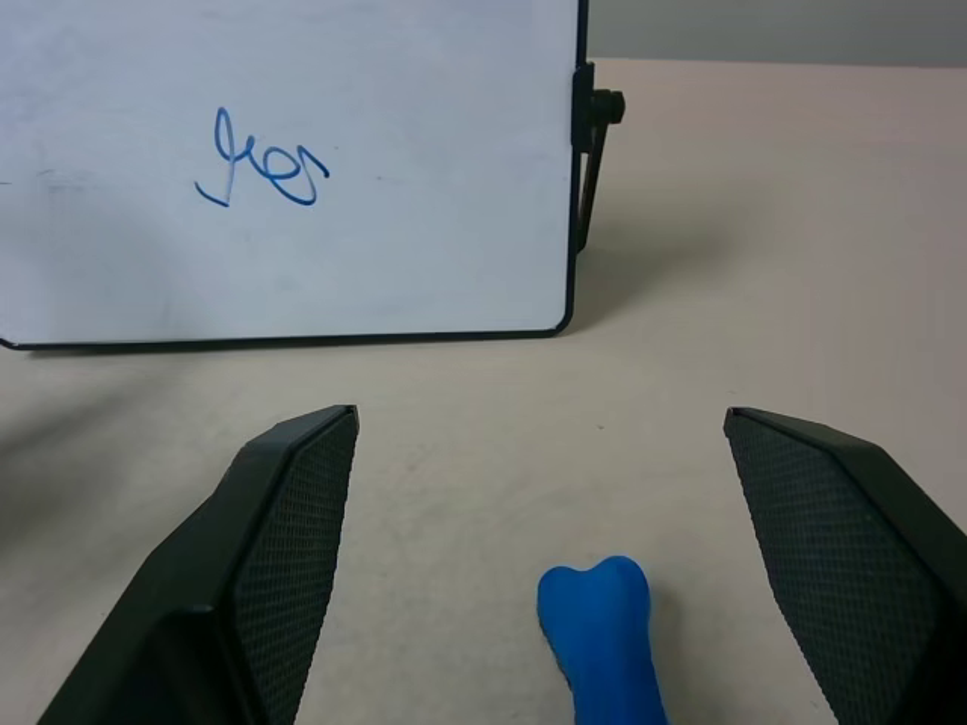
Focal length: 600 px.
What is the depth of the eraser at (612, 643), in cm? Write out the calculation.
Physical size: about 2.8 cm
Opposite edges: (553, 653), (650, 638)
Size in pixels = sqrt((650 - 553)^2 + (653 - 638)^2) = 98 px
Depth = focal length * physical size / size in pixels = 600 * 2.8 / 98 = 17.1 cm
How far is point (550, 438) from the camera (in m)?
0.246
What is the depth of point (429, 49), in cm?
23.8
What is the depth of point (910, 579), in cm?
6.1
